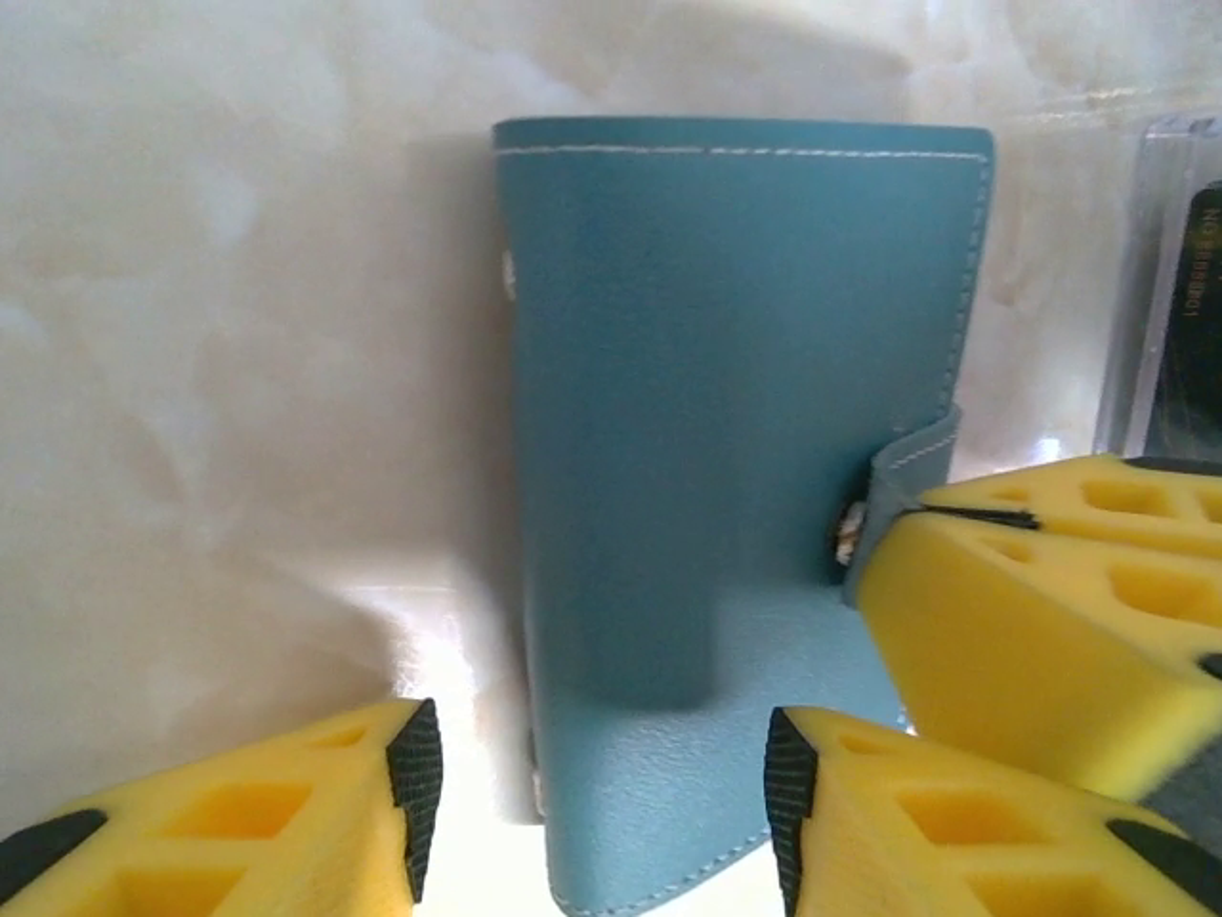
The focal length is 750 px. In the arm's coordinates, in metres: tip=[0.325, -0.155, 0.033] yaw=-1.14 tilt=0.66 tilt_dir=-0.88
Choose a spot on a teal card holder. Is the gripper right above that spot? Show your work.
Teal card holder: at (728, 442)
Where the gripper would land: (597, 733)
Offset right in the image ≈ 0.017 m
Offset up in the image ≈ 0.036 m
Image right, in the arm's axes = (cos(yaw), sin(yaw)) = (cos(-1.14), sin(-1.14)) = (0.418, -0.909)
Image up, in the arm's axes = (-sin(yaw), cos(yaw)) = (0.909, 0.418)
Move = offset right × image right + offset up × image up = 0.017 × (0.418, -0.909) + 0.036 × (0.909, 0.418) = (0.040, 0.000) m
New position = tip + move = (0.325, -0.155) + (0.040, 0.000) = (0.365, -0.155) m
Distance to move = √(0.040² + 0.000²) = 0.040 m
Lined up (within 0.02 m)? 0.040 ≥ 0.02, so no
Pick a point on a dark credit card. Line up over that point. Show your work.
Dark credit card: at (1194, 287)
Where the gripper would land: (597, 733)
Offset right in the image ≈ 0.173 m
Offset up in the image ≈ 0.049 m
Image right, in the arm's axes = (cos(yaw), sin(yaw)) = (cos(-1.14), sin(-1.14)) = (0.418, -0.909)
Image up, in the arm's axes = (-sin(yaw), cos(yaw)) = (0.909, 0.418)
Move = offset right × image right + offset up × image up = 0.173 × (0.418, -0.909) + 0.049 × (0.909, 0.418) = (0.117, -0.137) m
New position = tip + move = (0.325, -0.155) + (0.117, -0.137) = (0.442, -0.292) m
Distance to move = √(0.117² + (-0.137)²) = 0.180 m
Lined up to begin with (within 0.02 m)? 0.180 ≥ 0.02, so no
